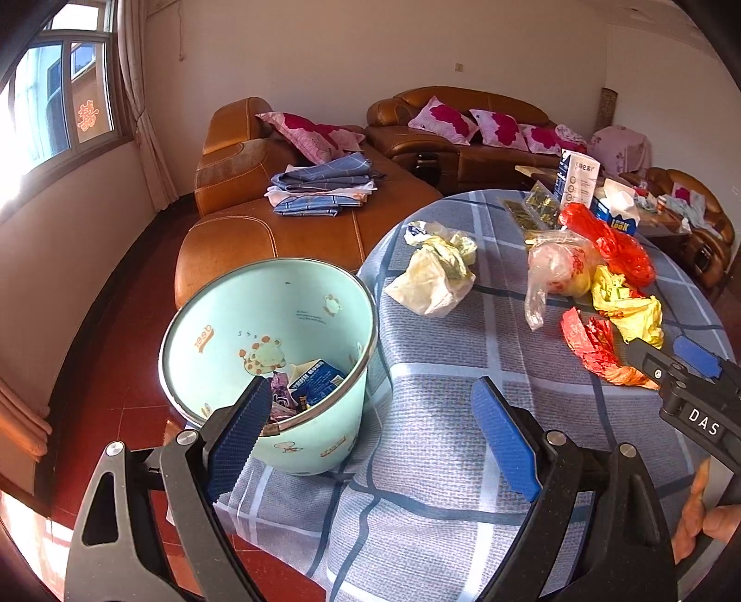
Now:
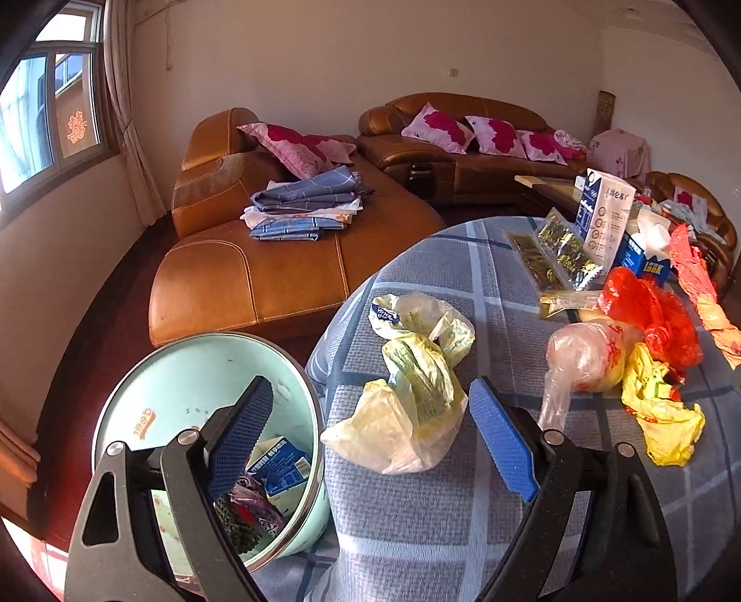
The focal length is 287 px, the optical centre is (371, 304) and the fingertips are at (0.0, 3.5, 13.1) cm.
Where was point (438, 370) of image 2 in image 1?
[455, 258]
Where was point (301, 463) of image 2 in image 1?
[336, 380]
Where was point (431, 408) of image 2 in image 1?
[453, 276]
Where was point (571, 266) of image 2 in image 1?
[550, 221]
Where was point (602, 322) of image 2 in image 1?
[568, 245]
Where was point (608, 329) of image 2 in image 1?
[573, 249]
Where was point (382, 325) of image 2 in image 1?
[417, 236]
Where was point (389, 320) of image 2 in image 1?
[420, 233]
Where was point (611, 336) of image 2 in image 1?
[575, 253]
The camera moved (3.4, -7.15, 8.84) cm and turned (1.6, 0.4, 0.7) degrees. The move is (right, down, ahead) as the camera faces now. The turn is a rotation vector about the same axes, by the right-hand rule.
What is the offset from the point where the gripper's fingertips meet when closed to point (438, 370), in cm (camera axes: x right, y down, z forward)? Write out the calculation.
Same point in image 1: (455, 258)
Lens distortion: small
Corrected for the turn = (455, 258) rotated by (-1.6, -0.4, -0.7) degrees = (452, 265)
Shift in y = 265 − 370 = -105 px
Pixels from centre = 265 − 304 = -39 px
Depth = (focal length × move down − pixels from centre × move ahead) / shift = (287 × (-7.15) − (-39) × 8.84) / (-105) = (-2052.05 − (-344.76)) / (-105) = -1707.29 / (-105) = 16.3 cm
Right of the camera ≈ 3.9 cm
Down from the camera ≈ 3.9 cm
Offset = (right, down, depth) − fingertips = (3.9, 3.9, 16.3) − (0.0, 3.5, 13.1) = (3.9, 0.4, 3.2) cm
Between the fingers? no
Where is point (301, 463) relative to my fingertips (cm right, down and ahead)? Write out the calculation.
Same point in image 1: (336, 380)
Lens distortion: too large to triangulate
Estimated depth ≈ 28.8 cm
Right of the camera ≈ -8.1 cm
Down from the camera ≈ 18.5 cm
Offset = (right, down, depth) − fingertips = (-8.1, 18.5, 28.8) − (0.0, 3.5, 13.1) = (-8.1, 15.0, 15.7) cm
Between the fingers? no
